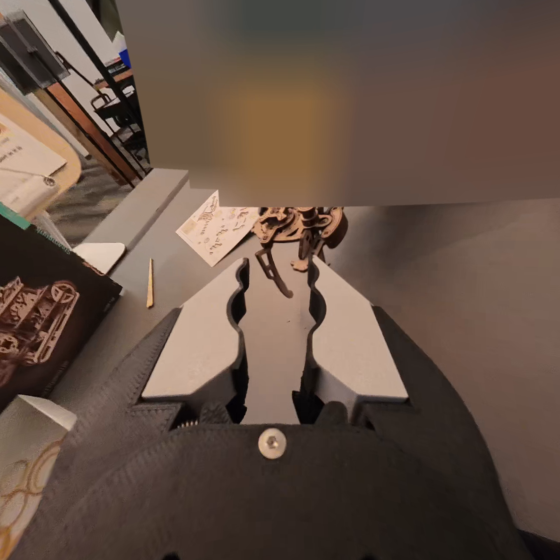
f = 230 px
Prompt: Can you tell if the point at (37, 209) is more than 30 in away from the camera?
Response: No

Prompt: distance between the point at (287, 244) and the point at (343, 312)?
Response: Around 9.0 in

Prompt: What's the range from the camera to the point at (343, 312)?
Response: Around 3.6 in

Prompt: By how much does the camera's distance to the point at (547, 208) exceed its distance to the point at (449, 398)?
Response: Around 6.7 in

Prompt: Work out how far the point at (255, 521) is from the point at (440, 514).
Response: Around 1.3 in

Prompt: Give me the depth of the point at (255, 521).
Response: Around 1.6 in

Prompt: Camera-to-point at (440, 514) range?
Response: Around 1.6 in

